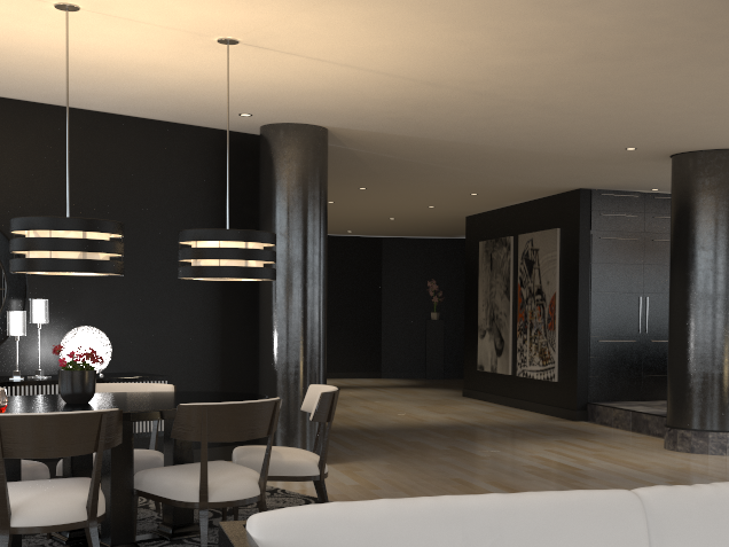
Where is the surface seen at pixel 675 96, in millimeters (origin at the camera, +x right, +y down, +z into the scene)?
(2124, -1203, 6889)

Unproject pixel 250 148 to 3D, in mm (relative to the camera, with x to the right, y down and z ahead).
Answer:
(-946, -1035, 8676)

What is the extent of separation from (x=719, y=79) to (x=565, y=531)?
4.78m

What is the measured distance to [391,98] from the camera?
23.5 feet

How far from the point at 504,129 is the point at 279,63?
254 cm

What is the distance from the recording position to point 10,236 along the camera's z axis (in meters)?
7.45

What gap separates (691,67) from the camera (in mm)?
6075

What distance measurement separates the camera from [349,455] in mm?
8747

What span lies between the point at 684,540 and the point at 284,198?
606 centimetres

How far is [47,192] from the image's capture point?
7.62m

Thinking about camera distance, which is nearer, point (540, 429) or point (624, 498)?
point (624, 498)

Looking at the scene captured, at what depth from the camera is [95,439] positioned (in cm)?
444

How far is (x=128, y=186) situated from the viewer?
26.3 feet

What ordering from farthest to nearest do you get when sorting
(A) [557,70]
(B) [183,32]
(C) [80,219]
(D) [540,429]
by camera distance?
(D) [540,429], (A) [557,70], (B) [183,32], (C) [80,219]

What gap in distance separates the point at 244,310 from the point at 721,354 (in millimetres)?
4218

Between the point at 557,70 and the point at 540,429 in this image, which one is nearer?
the point at 557,70

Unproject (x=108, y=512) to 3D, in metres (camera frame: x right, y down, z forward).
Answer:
(-1.25, 1.17, 4.98)

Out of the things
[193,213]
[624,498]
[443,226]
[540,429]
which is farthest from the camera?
[443,226]

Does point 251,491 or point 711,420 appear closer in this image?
point 251,491

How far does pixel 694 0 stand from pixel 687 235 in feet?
14.9

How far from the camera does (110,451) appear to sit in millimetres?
4968

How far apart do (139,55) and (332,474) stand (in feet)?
11.1

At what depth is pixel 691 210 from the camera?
9050mm
